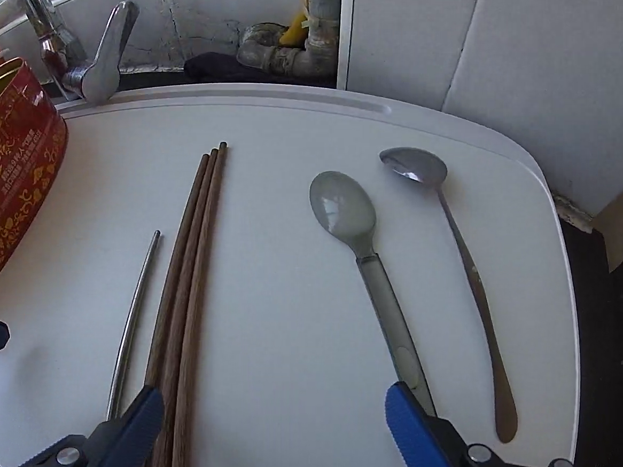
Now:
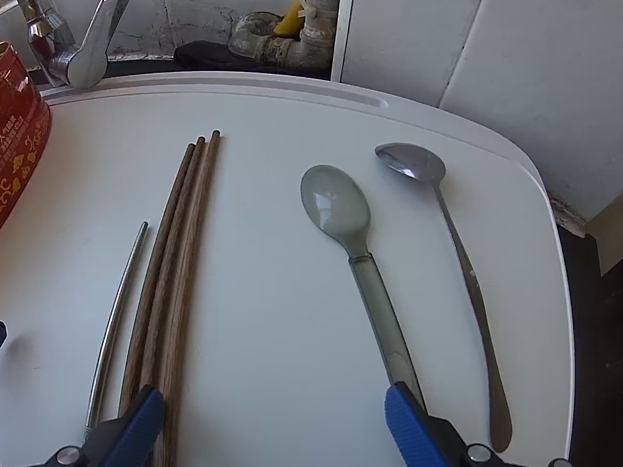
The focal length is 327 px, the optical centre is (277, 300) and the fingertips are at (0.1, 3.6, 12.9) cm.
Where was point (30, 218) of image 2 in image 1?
[49, 227]
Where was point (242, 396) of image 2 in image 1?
[253, 393]
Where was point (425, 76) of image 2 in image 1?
[427, 80]
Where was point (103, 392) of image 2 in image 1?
[122, 391]
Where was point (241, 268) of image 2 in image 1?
[253, 271]
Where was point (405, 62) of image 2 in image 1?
[406, 68]
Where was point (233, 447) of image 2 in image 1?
[244, 442]
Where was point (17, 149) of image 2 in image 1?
[37, 161]
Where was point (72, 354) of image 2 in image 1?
[91, 356]
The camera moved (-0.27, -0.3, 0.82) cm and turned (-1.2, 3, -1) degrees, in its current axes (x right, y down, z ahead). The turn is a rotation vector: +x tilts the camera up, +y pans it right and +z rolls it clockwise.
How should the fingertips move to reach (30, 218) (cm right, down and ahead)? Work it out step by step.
Match in image 1: (49, 227)
Lens distortion: too large to triangulate
Depth ≈ 16.2 cm
Right of the camera ≈ -16.0 cm
Down from the camera ≈ -5.3 cm
Offset = (right, down, depth) - fingertips = (-16.0, -5.3, 16.2) - (0.1, 3.6, 12.9) = (-16.1, -8.9, 3.3) cm
Would the fingertips close on that exact spot? no
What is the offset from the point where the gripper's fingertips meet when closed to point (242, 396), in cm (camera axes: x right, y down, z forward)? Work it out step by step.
Match in image 1: (253, 393)
Lens distortion: too large to triangulate
Depth ≈ 12.6 cm
Right of the camera = (x - centre x) · depth / focal length = (242 - 277) · 12.6 / 327 = -1.3 cm
Down from the camera = (y - centre y) · depth / focal length = (396 - 300) · 12.6 / 327 = 3.7 cm
Offset = (right, down, depth) - fingertips = (-1.3, 3.7, 12.6) - (0.1, 3.6, 12.9) = (-1.4, 0.1, -0.3) cm
Would the fingertips close on that exact spot? yes
